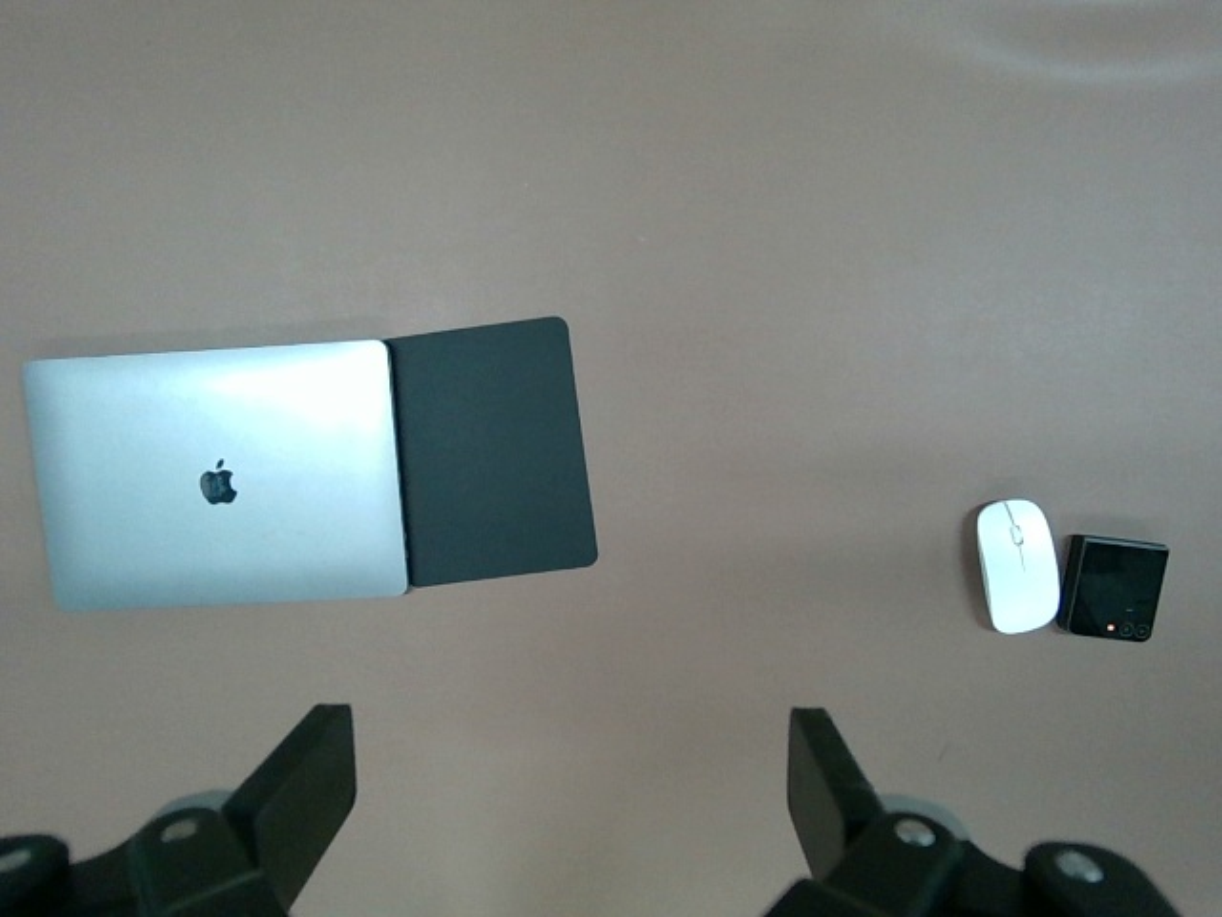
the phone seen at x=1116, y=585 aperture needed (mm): 81
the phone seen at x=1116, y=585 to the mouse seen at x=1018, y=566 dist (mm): 96
